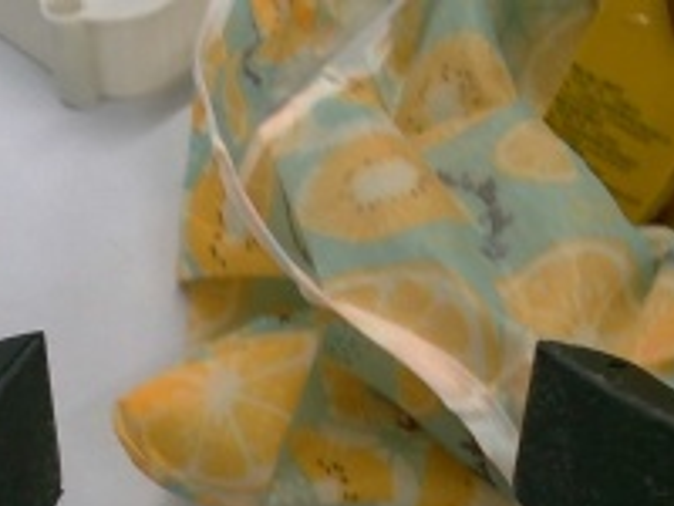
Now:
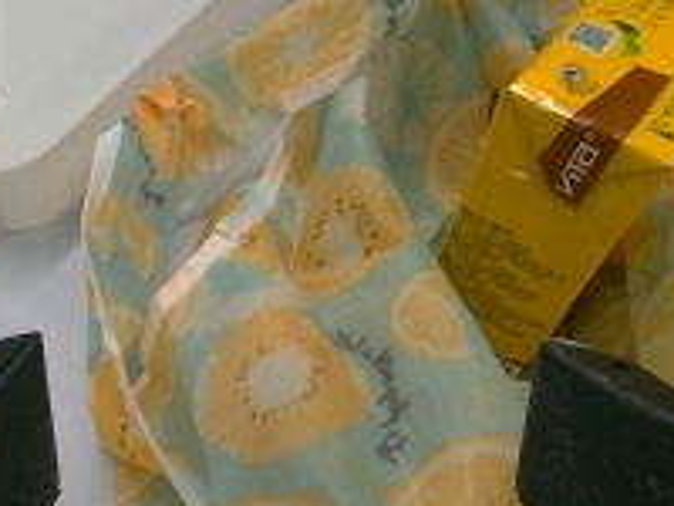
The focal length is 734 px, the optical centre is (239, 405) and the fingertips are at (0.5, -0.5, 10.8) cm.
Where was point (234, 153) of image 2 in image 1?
[337, 37]
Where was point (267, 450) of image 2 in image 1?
[375, 232]
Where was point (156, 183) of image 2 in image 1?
[256, 62]
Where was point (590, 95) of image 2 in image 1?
out of view
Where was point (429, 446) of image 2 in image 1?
[534, 249]
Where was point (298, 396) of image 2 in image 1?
[406, 192]
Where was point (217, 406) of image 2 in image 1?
[321, 204]
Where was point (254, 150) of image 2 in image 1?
[358, 35]
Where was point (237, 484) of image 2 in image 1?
[341, 261]
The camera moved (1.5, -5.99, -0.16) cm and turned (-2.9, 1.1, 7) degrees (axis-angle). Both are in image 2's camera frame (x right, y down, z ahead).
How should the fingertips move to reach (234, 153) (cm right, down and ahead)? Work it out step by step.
Same point in image 1: (337, 37)
Lens distortion: small
Corrected for the turn = (337, 37) rotated by (2.9, -1.1, -7) degrees = (276, -19)
Parallax in y = -19 - 153 = -172 px
Pixels from centre = -19 - 405 = -424 px
Depth = (focal length × move down - pixels from centre × move ahead) / parallax = (734 × (-5.99) - (-424) × (-0.16)) / (-172) = (-4396.66 - 67.84) / (-172) = -4464.5 / (-172) = 26.0 cm
Right of the camera = (x - centre x) × depth / focal length = (234 - 239) × 26.0 / 734 = -0.2 cm
Down from the camera = (y - centre y) × depth / focal length = (153 - 405) × 26.0 / 734 = -8.9 cm
Offset = (right, down, depth) - fingertips = (-0.2, -8.9, 26.0) - (0.5, -0.5, 10.8) = (-0.7, -8.4, 15.2) cm
Would the fingertips close on that exact spot? no
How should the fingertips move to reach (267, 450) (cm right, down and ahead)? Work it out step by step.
Same point in image 1: (375, 232)
Lens distortion: small
Corrected for the turn = (375, 232) rotated by (2.9, -1.1, -7) degrees = (338, 178)
Parallax in y = 178 - 450 = -272 px
Pixels from centre = 178 - 405 = -227 px
Depth = (focal length × move down - pixels from centre × move ahead) / parallax = (734 × (-5.99) - (-227) × (-0.16)) / (-272) = (-4396.66 - 36.32) / (-272) = -4432.98 / (-272) = 16.3 cm
Right of the camera = (x - centre x) × depth / focal length = (267 - 239) × 16.3 / 734 = 0.6 cm
Down from the camera = (y - centre y) × depth / focal length = (450 - 405) × 16.3 / 734 = 1.0 cm
Offset = (right, down, depth) - fingertips = (0.6, 1.0, 16.3) - (0.5, -0.5, 10.8) = (0.1, 1.5, 5.5) cm
Would the fingertips close on that exact spot? no
